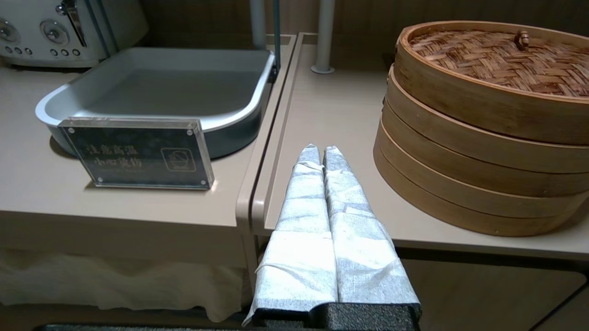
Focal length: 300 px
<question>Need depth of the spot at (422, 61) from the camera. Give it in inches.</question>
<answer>11.7 inches</answer>
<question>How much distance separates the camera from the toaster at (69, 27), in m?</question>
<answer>0.579 metres</answer>
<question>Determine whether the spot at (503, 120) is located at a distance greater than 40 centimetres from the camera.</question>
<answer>no</answer>
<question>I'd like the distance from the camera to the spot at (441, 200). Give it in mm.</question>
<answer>331 millimetres</answer>
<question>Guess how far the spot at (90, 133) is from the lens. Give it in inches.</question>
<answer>12.9 inches</answer>
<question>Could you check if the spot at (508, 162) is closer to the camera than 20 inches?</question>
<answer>yes</answer>
